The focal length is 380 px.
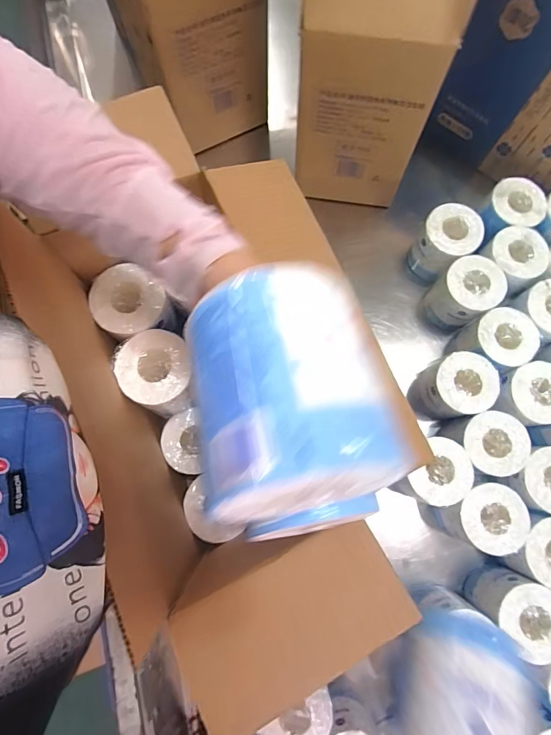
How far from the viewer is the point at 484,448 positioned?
0.580 meters

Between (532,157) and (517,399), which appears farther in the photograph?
(532,157)

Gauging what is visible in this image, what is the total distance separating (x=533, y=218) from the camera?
673 mm

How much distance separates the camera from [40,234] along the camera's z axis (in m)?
0.419

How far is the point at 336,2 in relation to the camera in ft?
1.589

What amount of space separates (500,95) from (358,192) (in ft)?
0.925

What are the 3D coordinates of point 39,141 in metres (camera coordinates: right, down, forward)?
(-0.155, -0.148, 0.249)

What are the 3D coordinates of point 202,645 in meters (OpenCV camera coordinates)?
(-0.062, 0.236, 0.323)

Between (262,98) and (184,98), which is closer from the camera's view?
(184,98)

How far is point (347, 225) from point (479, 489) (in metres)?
0.571

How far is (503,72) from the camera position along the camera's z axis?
64.4 centimetres

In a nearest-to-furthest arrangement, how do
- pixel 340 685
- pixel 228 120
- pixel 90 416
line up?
pixel 90 416
pixel 340 685
pixel 228 120

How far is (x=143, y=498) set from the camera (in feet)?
1.570

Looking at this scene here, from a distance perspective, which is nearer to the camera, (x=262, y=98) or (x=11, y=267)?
(x=11, y=267)

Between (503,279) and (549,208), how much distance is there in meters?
0.168

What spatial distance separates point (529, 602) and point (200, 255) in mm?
631

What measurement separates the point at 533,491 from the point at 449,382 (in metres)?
0.197

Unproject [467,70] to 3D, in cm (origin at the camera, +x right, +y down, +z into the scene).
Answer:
(33.9, -52.3, 67.0)

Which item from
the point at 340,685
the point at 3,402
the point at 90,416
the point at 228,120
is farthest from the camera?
the point at 228,120

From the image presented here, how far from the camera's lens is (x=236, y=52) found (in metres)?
0.670

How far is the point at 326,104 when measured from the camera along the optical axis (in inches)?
23.03

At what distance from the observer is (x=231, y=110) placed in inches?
30.60

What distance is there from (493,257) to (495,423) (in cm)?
28.7
